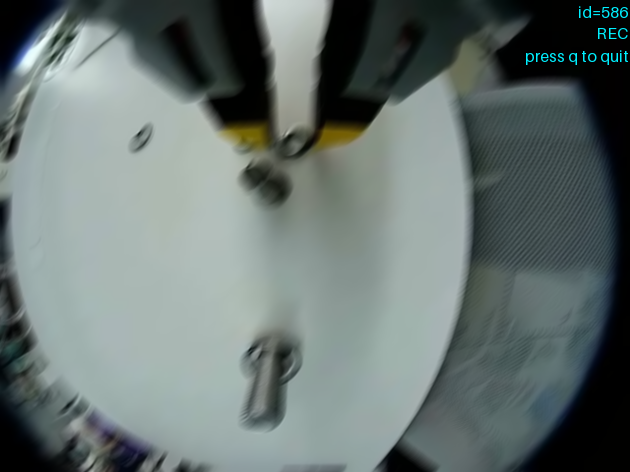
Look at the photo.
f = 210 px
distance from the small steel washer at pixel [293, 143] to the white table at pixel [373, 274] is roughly 10.2 centimeters
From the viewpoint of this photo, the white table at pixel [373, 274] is 13.4 centimeters away.
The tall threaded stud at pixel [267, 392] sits 8.6 centimeters from the camera.
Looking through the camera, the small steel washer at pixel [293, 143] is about 12.4 centimeters away.
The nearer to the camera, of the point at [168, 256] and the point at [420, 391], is the point at [168, 256].
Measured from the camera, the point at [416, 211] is 13.1 centimeters away.
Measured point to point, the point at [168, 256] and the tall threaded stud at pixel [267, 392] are 11.3 centimeters apart.
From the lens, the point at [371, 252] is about 13.2 centimeters away.
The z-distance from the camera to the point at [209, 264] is 13.0 centimeters.
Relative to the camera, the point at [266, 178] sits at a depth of 6.7 centimeters.
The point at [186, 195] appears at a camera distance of 12.5 centimeters.
